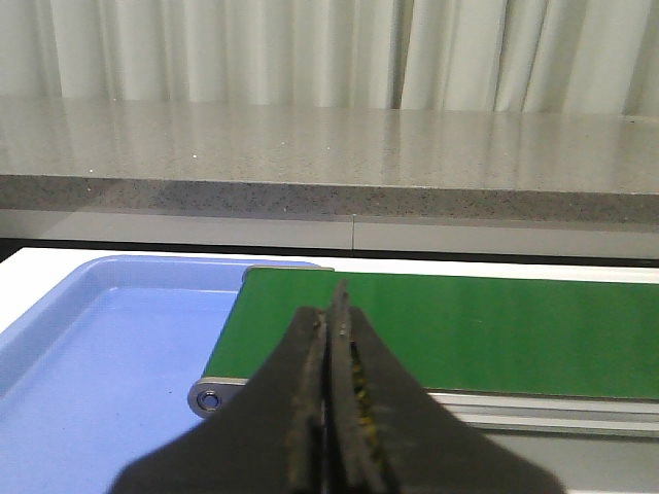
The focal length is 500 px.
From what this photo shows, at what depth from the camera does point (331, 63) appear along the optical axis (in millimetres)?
1123

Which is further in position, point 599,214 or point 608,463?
point 599,214

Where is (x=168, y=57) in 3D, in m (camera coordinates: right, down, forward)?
(-0.351, -0.362, 1.101)

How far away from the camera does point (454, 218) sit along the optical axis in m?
0.61

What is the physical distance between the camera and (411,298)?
1.326ft

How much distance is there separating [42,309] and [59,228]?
0.21m

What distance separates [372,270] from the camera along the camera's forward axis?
599 mm

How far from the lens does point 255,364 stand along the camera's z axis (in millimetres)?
321

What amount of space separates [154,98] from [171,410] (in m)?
0.90

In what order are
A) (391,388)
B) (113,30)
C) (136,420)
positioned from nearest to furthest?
(391,388), (136,420), (113,30)

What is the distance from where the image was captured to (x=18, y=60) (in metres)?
1.10

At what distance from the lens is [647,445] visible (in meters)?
0.32

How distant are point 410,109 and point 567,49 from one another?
37.1 cm

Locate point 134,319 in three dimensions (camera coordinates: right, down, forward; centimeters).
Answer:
(-18.8, 9.1, 48.6)

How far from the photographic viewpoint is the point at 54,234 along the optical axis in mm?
630

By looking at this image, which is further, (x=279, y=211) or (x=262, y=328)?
(x=279, y=211)

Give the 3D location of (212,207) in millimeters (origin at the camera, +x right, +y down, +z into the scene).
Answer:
(-143, -20, 613)

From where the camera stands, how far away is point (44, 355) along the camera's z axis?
1.413 feet

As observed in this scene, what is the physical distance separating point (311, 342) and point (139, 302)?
461 millimetres

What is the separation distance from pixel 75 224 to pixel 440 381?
1.648 feet

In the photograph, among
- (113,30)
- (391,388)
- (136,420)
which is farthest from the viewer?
(113,30)

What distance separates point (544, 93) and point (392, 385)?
48.06 inches

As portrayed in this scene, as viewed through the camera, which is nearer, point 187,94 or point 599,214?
point 599,214
